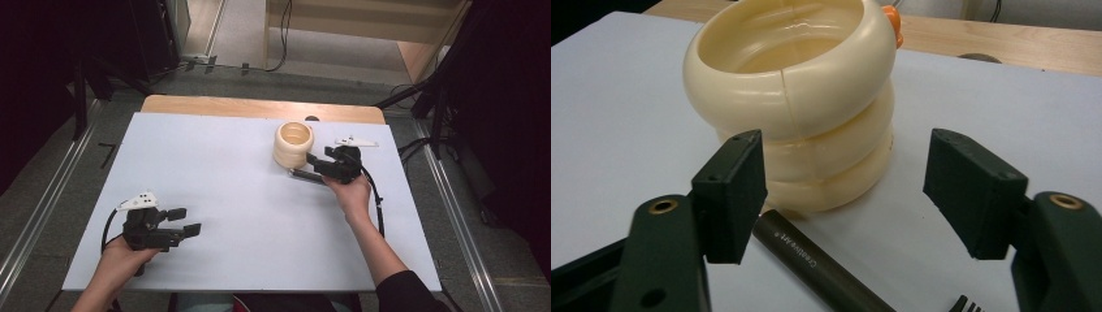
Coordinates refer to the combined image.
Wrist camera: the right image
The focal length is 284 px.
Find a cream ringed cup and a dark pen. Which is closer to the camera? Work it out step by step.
Cream ringed cup: pixel (794, 98), depth ≈ 10.8 cm
Dark pen: pixel (821, 265), depth ≈ 14.1 cm
Depths: 10.8 < 14.1
Closer to the camera: cream ringed cup
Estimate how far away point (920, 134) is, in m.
0.203
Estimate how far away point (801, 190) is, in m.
0.158
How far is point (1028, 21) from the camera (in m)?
1.292
